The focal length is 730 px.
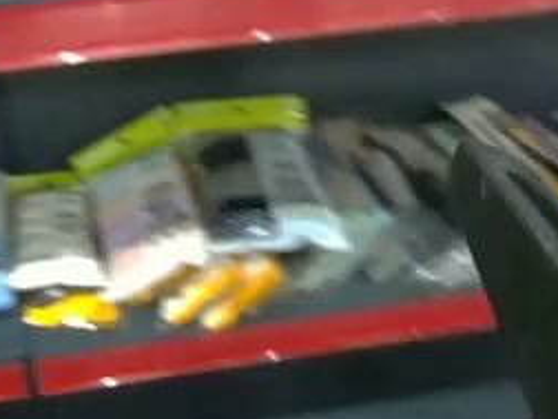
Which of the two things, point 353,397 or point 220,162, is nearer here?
point 220,162

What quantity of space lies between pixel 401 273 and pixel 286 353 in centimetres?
16.0

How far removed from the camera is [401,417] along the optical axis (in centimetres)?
120.9

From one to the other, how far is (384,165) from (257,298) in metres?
0.258

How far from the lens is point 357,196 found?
0.899m

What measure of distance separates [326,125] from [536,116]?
1.109 ft

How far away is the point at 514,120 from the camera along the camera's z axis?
1.090 meters

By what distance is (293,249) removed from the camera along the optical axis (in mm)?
798

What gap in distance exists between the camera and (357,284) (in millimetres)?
863

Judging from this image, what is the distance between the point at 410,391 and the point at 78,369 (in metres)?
0.634

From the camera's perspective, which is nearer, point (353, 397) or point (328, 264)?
point (328, 264)

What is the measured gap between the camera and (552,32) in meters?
1.058

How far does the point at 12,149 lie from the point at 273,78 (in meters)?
0.348

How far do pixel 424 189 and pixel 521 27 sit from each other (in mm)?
265

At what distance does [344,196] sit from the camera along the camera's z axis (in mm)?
890

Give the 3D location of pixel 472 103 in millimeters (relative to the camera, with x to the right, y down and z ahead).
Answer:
(254, -146, 1091)

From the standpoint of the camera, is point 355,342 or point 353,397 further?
point 353,397

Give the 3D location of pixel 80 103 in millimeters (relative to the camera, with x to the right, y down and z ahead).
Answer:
(-247, -131, 877)

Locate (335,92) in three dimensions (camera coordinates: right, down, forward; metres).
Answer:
(0.066, -0.154, 1.003)

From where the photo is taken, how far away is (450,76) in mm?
1055

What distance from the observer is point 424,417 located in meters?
1.216
